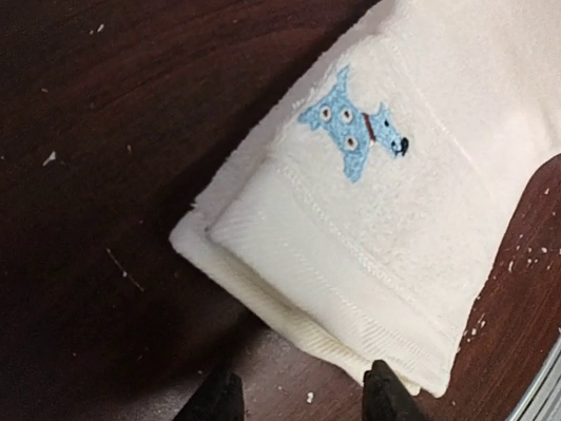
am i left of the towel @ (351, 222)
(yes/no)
Yes.
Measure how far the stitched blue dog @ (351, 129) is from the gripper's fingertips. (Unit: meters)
Estimated at 0.082 meters.
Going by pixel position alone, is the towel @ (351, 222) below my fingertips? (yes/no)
No.
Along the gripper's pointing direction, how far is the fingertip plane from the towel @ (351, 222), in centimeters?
4.3 centimeters or so.
